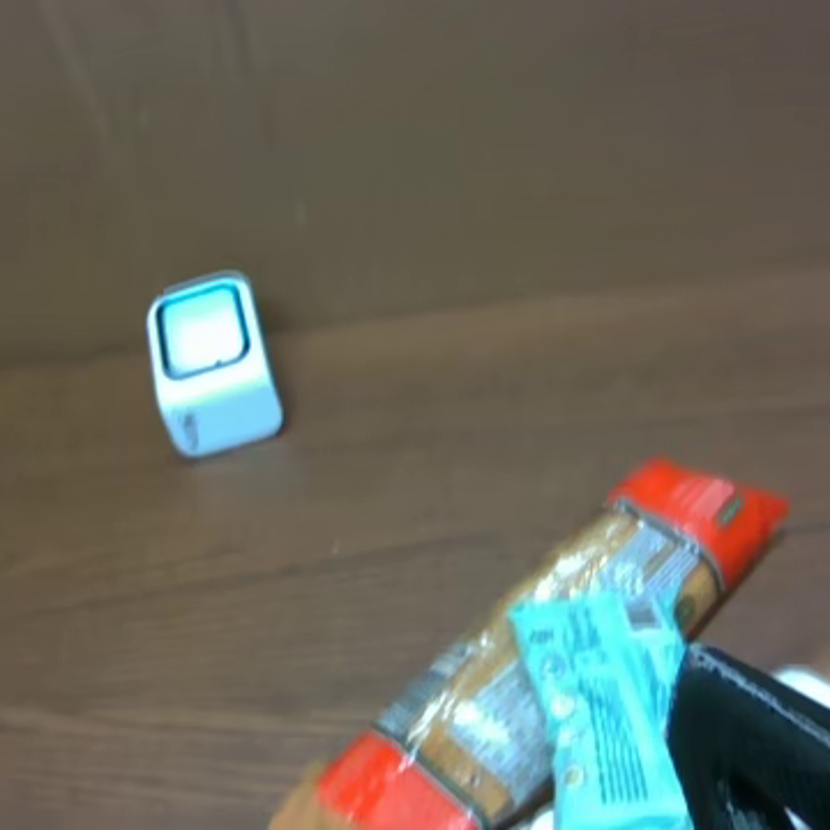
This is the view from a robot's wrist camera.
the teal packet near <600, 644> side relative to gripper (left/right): Right
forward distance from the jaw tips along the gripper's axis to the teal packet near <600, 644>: 19.6 centimeters
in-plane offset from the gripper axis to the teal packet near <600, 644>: 13.5 centimeters right, 16.8 centimeters down
